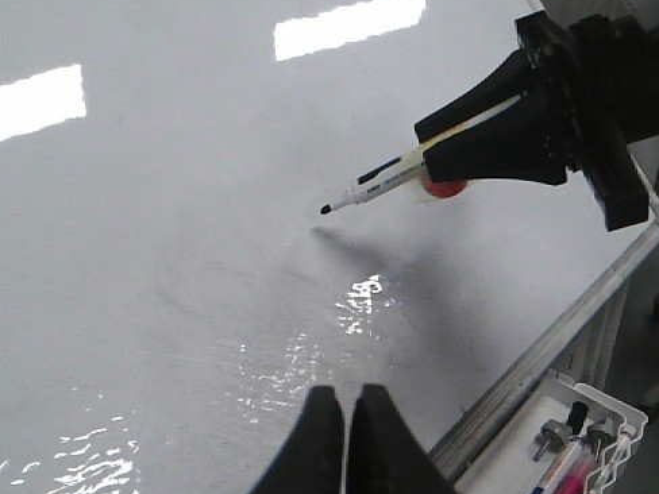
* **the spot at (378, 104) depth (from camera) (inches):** 19.1
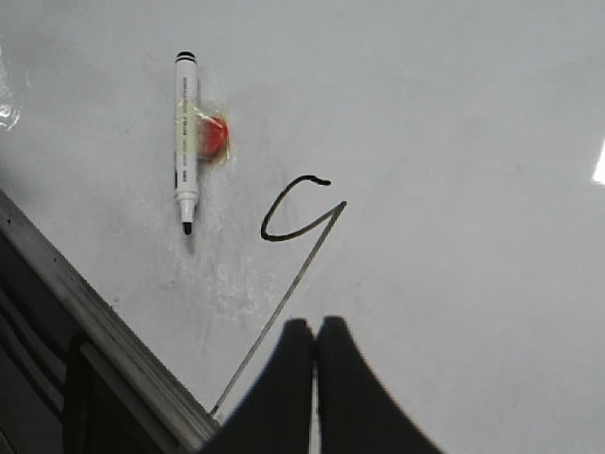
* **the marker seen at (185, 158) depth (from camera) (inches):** 14.8
